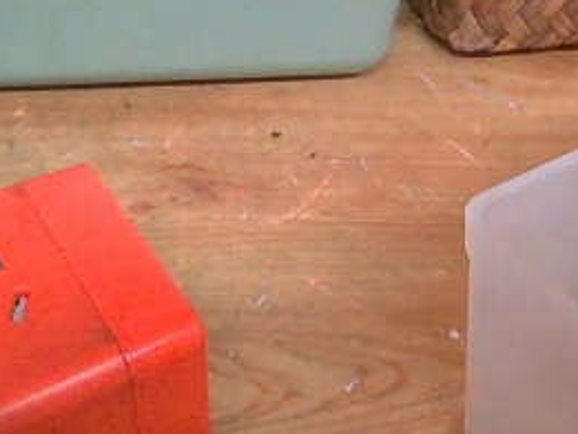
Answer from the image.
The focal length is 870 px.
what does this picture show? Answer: a scuffed wooden surface with a red box-like object, a translucent whitish container, a pale green container and part of a brown woven basket around its edges.
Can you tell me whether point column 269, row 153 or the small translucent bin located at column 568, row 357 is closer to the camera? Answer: small translucent bin located at column 568, row 357
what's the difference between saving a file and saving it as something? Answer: save updates the existing file, while save as lets you make a copy with a new name, place or format.
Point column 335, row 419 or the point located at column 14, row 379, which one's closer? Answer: point located at column 14, row 379
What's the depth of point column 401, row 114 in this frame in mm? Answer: 313
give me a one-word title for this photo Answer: containers
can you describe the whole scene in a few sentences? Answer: several objects sit around the edges of a wooden surface, leaving the middle mostly clear. there's a bright red boxy thing on the left, a cloudy translucent one on the right, and a pale green one and a woven brown one along the top. the wood has scratches and little light and dark specks on it.
